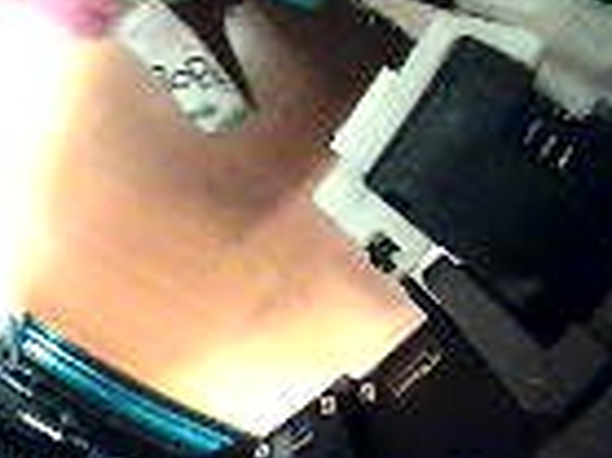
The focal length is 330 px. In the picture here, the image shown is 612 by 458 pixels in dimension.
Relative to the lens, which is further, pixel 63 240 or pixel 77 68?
pixel 63 240

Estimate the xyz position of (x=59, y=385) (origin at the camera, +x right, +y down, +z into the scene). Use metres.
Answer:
(-0.259, 0.183, 0.282)

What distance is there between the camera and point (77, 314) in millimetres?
164

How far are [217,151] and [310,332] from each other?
10.0cm

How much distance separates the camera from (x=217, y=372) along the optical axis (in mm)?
184

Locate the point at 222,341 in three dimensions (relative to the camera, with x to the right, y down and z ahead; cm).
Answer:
(-4.3, 6.1, 17.0)

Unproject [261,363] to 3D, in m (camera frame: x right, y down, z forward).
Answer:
(-0.022, 0.075, 0.178)

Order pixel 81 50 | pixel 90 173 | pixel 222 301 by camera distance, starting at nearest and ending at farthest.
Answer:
pixel 81 50 < pixel 90 173 < pixel 222 301

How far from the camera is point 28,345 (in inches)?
9.74

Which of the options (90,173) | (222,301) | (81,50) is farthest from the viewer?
(222,301)

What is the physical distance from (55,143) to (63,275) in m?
0.078

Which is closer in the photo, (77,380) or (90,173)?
(90,173)

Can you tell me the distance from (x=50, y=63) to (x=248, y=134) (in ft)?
0.281

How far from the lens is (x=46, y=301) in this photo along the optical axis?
15.9 centimetres

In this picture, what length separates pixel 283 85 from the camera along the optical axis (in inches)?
4.15

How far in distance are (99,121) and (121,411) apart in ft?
1.100

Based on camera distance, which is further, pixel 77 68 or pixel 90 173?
pixel 90 173

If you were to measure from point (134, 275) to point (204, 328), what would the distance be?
0.151ft

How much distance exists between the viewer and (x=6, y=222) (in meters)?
0.131

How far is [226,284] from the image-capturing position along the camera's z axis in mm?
149

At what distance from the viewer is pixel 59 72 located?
0.314ft

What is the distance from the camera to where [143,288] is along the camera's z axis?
15.1cm

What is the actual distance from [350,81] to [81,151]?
0.360 ft
